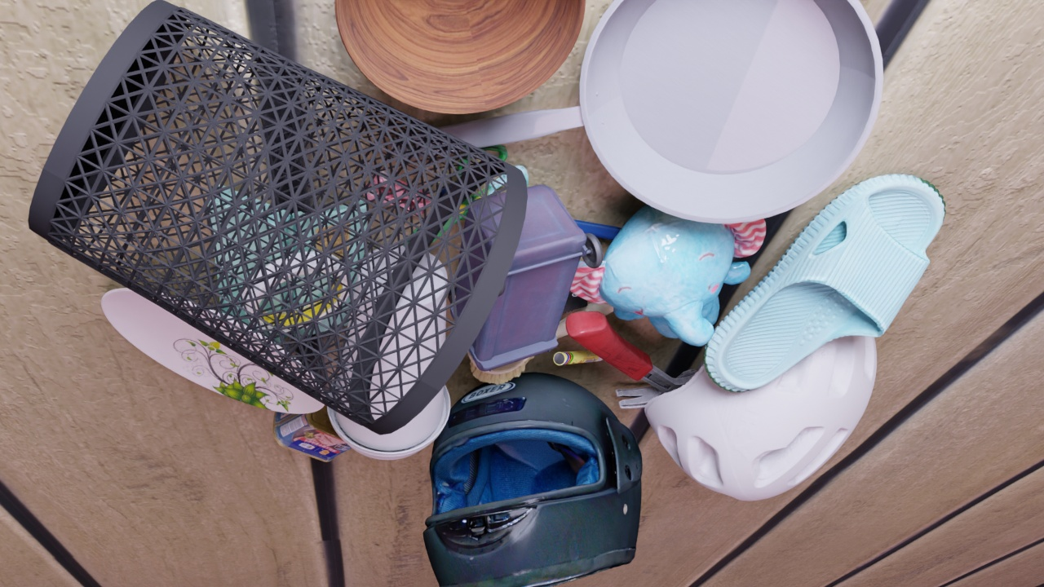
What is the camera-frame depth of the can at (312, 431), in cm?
92.5
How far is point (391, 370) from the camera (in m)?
0.689
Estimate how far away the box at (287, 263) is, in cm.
68.9
